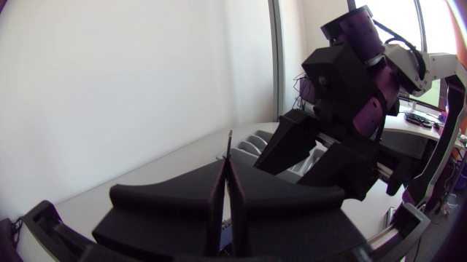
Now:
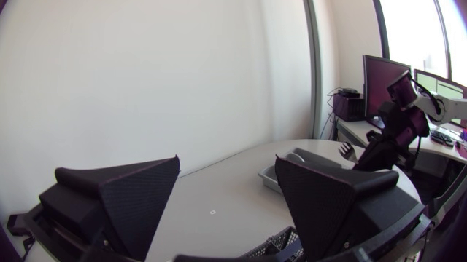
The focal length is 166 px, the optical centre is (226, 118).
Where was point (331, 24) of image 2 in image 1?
[298, 11]
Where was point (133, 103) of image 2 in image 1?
[90, 93]
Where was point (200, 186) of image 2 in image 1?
[160, 175]
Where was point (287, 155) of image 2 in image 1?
[248, 137]
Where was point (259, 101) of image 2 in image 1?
[218, 86]
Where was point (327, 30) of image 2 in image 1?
[294, 18]
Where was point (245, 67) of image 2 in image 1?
[202, 52]
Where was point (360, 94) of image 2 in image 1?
hidden
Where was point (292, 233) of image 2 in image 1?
hidden
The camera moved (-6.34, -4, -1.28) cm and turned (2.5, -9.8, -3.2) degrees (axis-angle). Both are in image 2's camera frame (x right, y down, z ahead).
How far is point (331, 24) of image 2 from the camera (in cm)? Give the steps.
Same point in image 1: (298, 11)
Lens distortion: too large to triangulate
Estimated depth ≈ 147.8 cm
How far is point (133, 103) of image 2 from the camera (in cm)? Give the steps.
Same point in image 1: (90, 93)
Lens distortion: too large to triangulate
Estimated depth ≈ 54.7 cm
